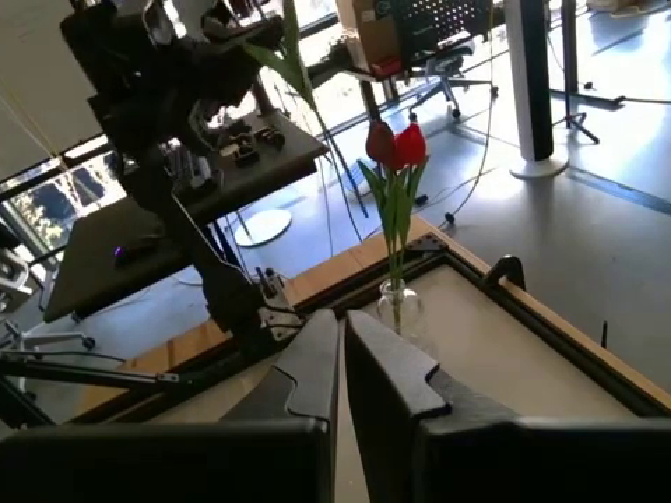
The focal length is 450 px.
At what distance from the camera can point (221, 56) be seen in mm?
378

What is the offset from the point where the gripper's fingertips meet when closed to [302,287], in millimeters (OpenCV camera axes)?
(-68, 51, 771)

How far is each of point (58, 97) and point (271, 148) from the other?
234.4 centimetres

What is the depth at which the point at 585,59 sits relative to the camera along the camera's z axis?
3.54 meters

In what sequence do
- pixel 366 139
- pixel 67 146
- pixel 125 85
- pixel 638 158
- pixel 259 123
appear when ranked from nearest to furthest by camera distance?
pixel 125 85 < pixel 366 139 < pixel 259 123 < pixel 638 158 < pixel 67 146

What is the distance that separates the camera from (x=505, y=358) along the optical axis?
62.6 cm

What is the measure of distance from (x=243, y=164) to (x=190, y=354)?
0.52m

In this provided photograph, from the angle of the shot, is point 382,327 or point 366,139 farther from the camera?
point 366,139

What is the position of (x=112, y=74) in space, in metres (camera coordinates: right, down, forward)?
(-0.213, -0.169, 0.416)

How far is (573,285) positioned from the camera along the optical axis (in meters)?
1.82

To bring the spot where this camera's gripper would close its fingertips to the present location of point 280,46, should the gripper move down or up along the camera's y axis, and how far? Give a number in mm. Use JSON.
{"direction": "up", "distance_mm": 194}

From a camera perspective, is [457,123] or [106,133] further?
[457,123]

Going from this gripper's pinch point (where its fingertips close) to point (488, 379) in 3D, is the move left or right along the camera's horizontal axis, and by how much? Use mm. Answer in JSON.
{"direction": "right", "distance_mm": 197}

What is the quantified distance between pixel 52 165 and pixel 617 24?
455.1 centimetres

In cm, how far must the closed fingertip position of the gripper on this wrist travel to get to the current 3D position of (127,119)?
41.2

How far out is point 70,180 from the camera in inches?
120.47

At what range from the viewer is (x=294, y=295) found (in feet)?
2.83

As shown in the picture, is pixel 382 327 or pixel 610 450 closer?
pixel 610 450

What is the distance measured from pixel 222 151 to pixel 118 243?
1.280 ft

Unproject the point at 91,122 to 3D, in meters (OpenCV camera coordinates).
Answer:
(-1.611, -0.854, 2.870)

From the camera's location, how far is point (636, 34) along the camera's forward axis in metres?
3.57

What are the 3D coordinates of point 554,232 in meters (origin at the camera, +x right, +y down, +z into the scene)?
(0.981, -0.085, 2.103)

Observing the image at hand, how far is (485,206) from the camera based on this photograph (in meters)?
2.44

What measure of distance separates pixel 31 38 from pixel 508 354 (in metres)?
3.17

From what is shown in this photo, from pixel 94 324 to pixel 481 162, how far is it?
101.59 inches

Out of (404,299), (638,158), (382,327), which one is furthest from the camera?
(638,158)

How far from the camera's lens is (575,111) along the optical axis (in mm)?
2958
